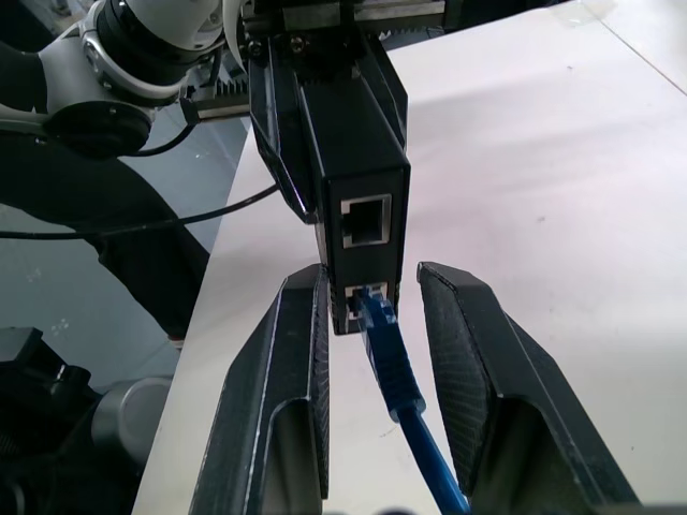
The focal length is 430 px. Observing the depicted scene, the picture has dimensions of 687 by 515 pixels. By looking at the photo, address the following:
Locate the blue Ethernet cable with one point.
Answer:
[393,370]

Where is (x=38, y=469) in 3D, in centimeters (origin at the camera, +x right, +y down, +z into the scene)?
(-24.4, 17.4, 34.1)

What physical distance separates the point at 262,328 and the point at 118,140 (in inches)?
9.72

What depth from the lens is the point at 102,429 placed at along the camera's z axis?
1.231 ft

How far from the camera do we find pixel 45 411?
0.48 m

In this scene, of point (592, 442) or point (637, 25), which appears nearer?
point (592, 442)

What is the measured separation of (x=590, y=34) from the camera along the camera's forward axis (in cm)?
40.8

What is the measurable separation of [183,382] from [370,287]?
0.695 feet

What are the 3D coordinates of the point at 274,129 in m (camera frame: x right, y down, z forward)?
(-0.016, -0.032, 0.107)

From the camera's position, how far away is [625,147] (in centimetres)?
28.5

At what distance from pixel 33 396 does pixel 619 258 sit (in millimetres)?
586

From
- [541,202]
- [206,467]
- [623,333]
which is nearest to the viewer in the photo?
[206,467]

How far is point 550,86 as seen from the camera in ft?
1.21

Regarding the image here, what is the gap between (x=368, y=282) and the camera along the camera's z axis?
0.355ft

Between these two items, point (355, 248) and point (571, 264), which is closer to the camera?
point (355, 248)

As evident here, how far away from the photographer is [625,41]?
381 millimetres

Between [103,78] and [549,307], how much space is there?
0.908 feet

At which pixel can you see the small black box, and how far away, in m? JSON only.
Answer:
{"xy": [361, 204], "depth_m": 0.093}

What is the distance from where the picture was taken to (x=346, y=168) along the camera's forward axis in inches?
3.47
